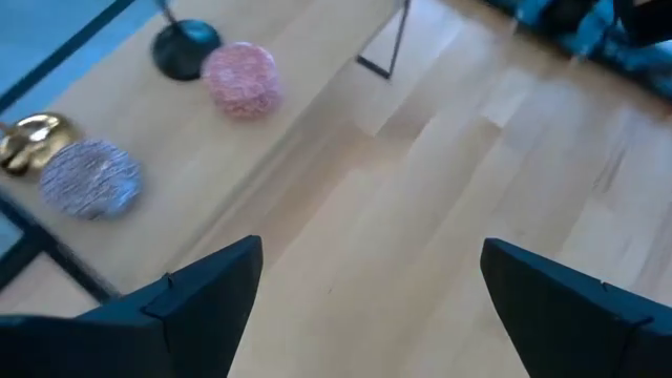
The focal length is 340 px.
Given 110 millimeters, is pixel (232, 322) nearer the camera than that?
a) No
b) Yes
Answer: b
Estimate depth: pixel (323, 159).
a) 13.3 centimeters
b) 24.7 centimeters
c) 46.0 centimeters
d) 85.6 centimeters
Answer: c
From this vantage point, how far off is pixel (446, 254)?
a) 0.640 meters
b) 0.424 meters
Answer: b
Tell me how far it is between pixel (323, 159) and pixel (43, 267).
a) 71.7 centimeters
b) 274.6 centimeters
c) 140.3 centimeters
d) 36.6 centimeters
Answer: d
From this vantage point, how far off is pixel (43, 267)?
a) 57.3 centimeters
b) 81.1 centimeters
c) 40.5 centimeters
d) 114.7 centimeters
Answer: c
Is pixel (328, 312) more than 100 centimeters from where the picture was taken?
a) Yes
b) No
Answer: b
